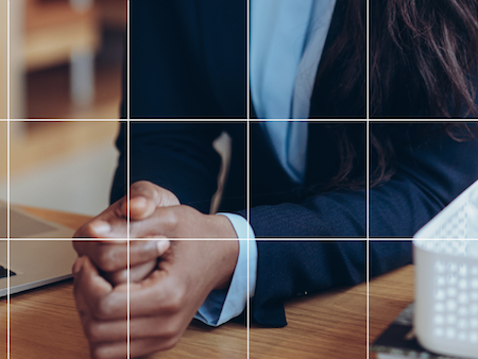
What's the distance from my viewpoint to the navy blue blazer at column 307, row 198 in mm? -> 757
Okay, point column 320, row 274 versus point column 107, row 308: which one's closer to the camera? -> point column 107, row 308
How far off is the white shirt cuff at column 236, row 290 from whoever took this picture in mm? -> 639
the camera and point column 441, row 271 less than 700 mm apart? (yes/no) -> Yes
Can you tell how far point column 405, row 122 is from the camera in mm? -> 758
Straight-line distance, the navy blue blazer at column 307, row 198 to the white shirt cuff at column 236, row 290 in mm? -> 146
